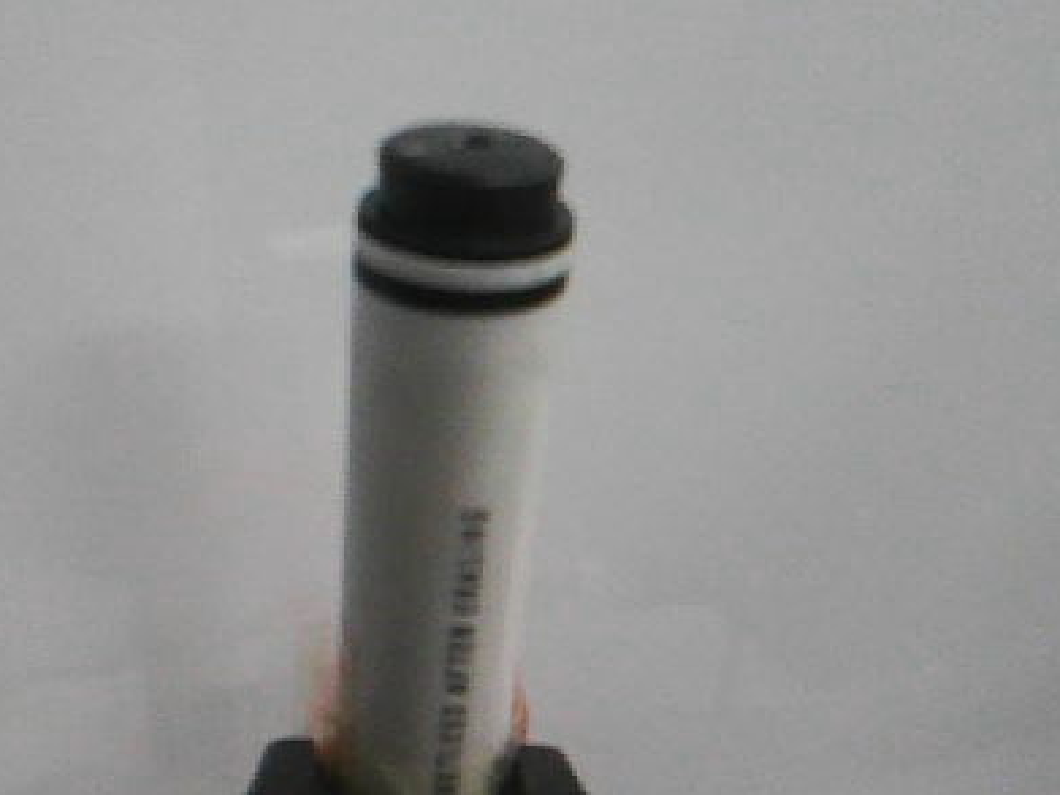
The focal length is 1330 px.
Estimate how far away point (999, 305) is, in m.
0.208
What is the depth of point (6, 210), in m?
0.147
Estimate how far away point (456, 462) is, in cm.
8.4
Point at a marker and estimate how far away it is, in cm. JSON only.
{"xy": [462, 223], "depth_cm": 7.9}
